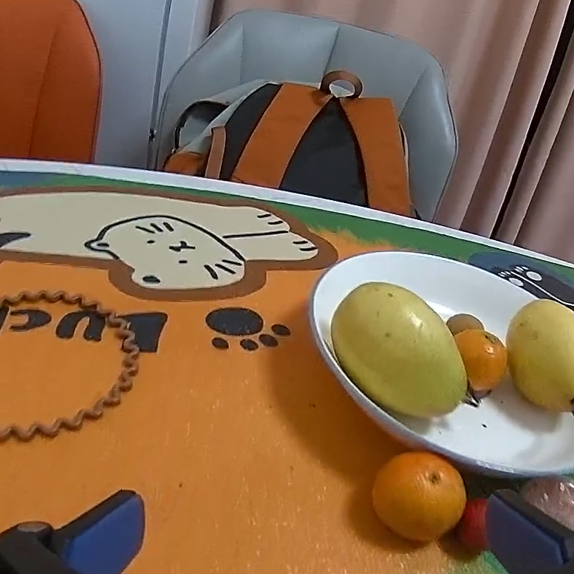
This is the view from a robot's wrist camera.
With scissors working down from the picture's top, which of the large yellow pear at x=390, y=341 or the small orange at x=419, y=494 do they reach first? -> the large yellow pear
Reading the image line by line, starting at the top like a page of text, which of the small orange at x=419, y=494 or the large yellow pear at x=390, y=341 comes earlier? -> the large yellow pear
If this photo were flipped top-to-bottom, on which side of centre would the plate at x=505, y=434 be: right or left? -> right
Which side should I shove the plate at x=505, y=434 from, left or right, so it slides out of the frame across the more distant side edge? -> right
